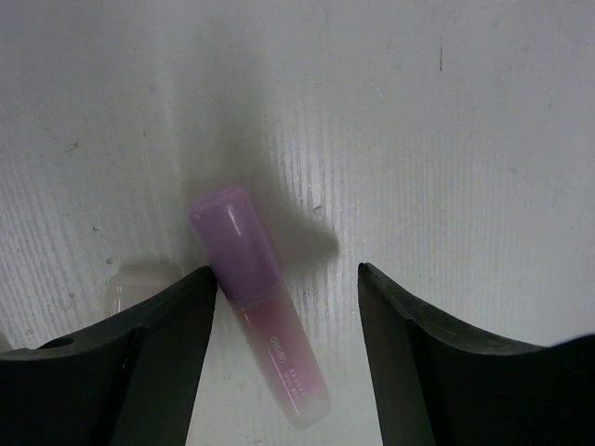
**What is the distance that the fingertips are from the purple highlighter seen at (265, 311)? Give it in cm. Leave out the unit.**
1.8

